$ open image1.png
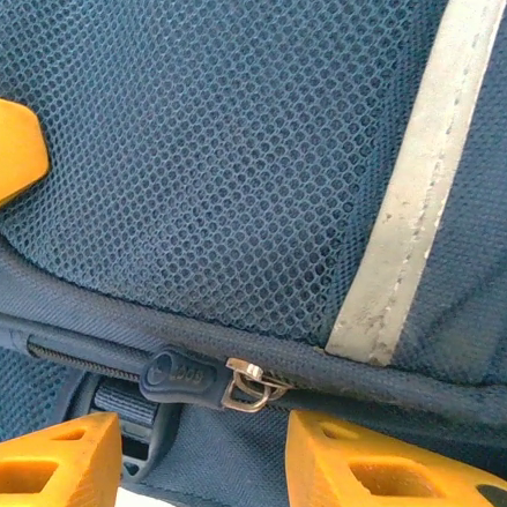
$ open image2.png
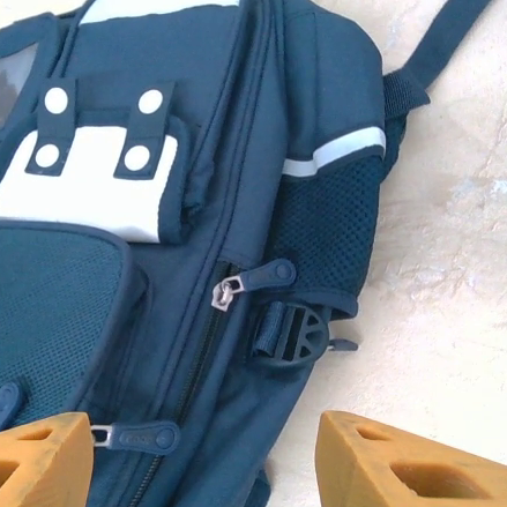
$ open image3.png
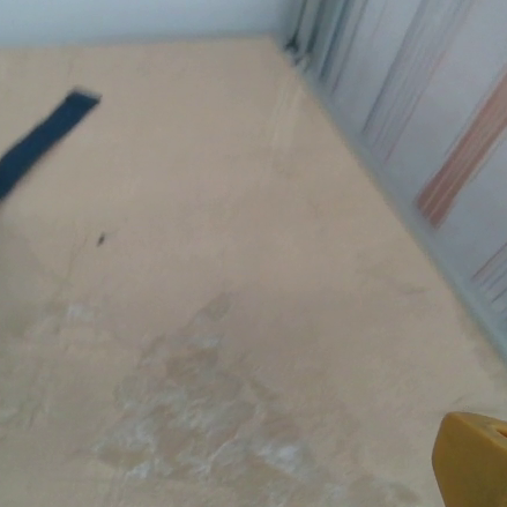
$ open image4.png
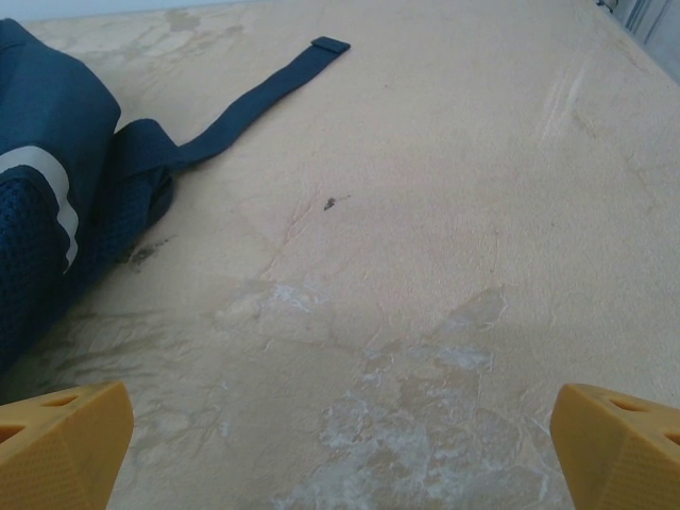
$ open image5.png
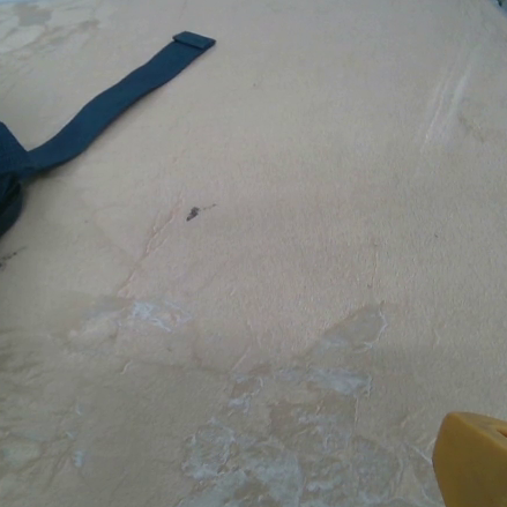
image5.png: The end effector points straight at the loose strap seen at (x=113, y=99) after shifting 6 cm left and 5 cm up.
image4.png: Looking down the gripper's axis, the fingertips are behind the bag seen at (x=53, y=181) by 7 cm.
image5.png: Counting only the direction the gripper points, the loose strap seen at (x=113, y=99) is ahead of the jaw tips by 22 cm.
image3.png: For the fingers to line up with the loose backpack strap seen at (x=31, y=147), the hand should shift 13 cm left.
